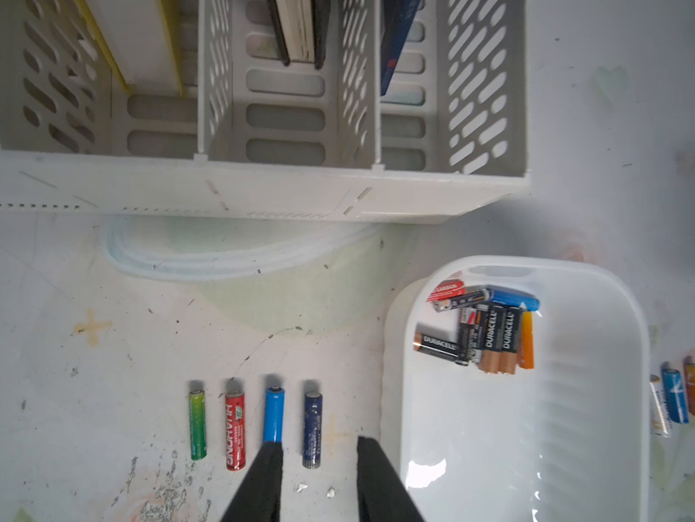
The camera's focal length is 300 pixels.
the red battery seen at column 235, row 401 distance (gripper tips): 13cm
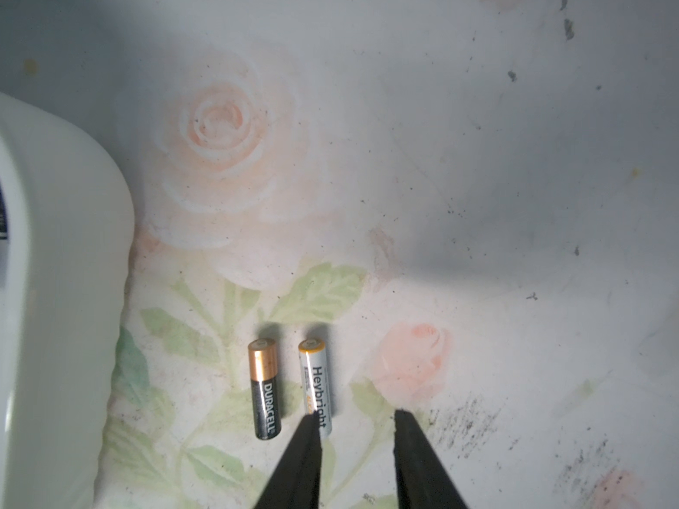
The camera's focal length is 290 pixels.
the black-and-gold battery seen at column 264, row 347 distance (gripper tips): 7cm
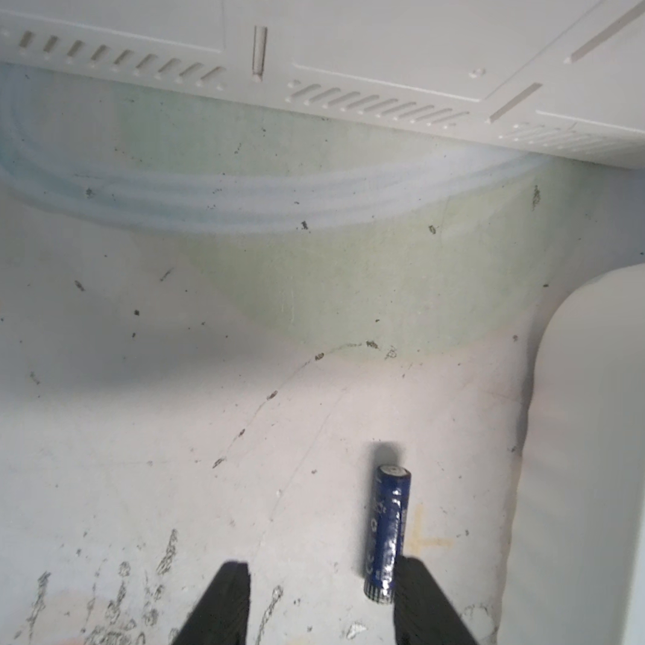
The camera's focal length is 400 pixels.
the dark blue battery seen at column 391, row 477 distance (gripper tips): 6cm
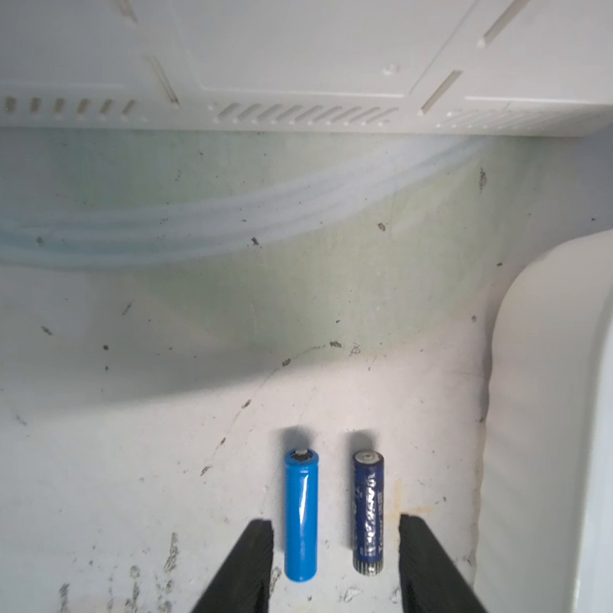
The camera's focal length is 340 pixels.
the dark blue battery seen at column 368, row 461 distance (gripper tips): 5cm
